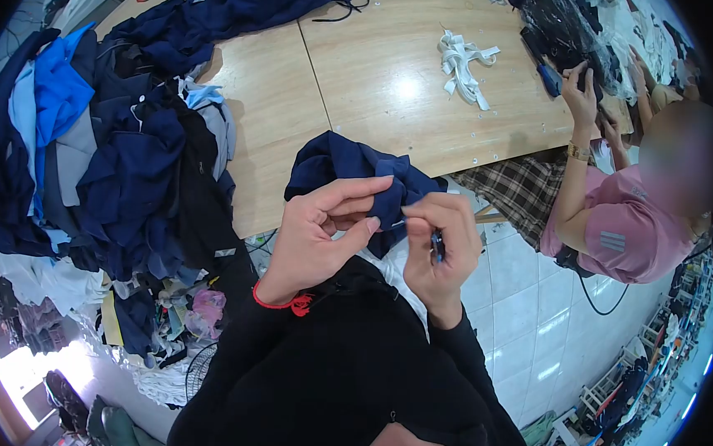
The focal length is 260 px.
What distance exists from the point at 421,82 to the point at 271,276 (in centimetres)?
50.4

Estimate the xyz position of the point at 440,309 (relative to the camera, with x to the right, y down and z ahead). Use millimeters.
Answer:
(103, 104, 287)

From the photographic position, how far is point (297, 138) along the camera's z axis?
1.664 feet

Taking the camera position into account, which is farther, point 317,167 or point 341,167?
point 317,167

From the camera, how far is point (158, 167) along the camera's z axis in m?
0.370

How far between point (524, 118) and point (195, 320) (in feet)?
4.267

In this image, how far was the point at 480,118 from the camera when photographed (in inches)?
20.07

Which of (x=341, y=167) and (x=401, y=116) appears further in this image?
(x=401, y=116)

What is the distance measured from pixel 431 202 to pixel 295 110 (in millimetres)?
400

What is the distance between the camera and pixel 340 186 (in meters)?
0.230

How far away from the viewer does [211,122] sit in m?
0.429

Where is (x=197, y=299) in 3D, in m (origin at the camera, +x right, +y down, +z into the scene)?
(-0.637, 0.310, 0.849)

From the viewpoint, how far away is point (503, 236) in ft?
4.543

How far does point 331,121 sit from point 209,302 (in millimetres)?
826

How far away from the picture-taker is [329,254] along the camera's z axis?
0.240 m

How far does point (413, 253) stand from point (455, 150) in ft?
1.216

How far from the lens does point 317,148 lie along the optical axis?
442mm

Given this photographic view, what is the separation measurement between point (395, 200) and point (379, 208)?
0.059 feet

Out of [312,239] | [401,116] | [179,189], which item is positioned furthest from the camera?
[401,116]

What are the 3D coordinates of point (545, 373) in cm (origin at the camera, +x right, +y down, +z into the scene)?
(181.3, 140.4, 159.0)

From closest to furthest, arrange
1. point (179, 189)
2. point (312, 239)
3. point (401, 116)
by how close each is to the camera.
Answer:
point (312, 239)
point (179, 189)
point (401, 116)

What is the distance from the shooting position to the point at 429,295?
26.3 cm
